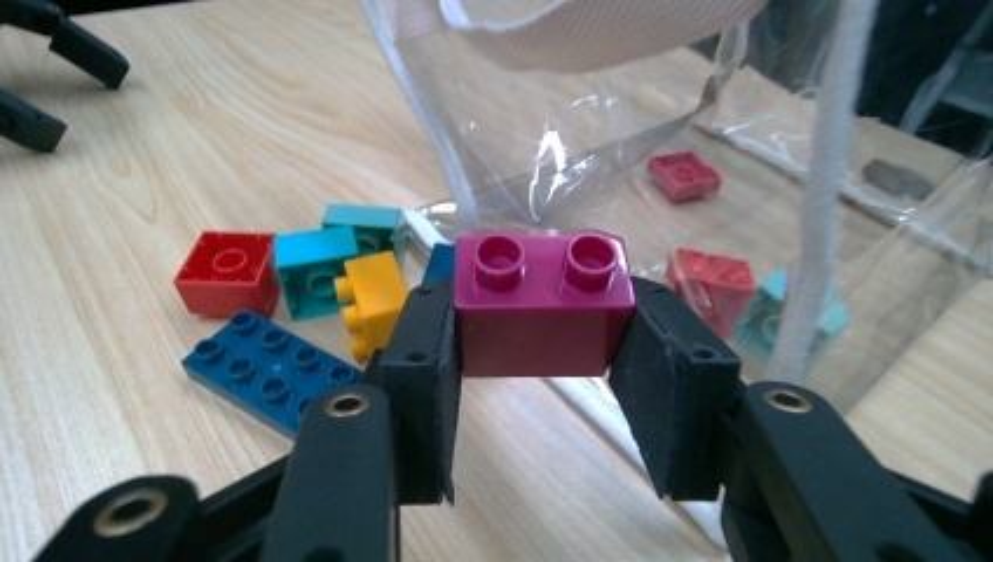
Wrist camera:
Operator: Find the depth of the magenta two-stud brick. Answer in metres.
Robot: about 0.089 m
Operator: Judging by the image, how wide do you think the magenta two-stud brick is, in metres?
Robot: about 0.031 m
